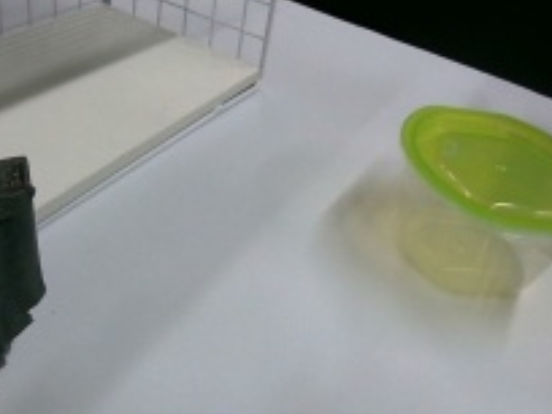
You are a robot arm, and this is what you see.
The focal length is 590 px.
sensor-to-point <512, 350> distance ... 281 mm
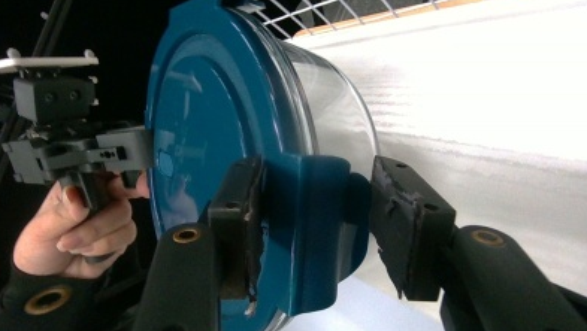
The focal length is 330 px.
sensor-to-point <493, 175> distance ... 303 mm
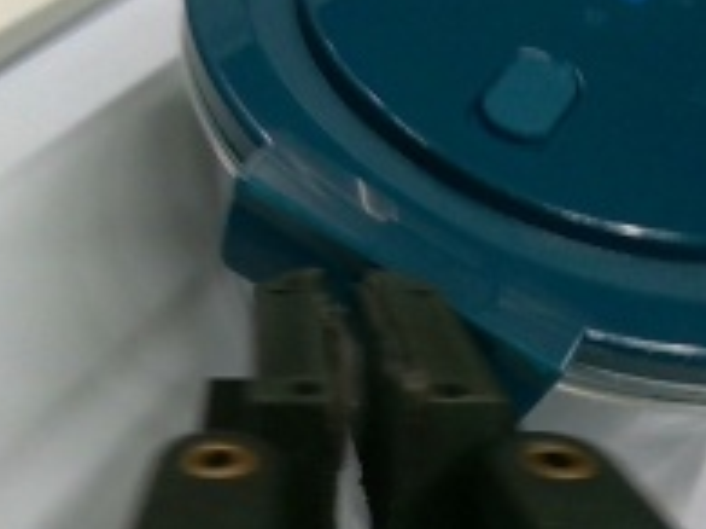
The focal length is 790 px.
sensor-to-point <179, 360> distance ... 160 mm
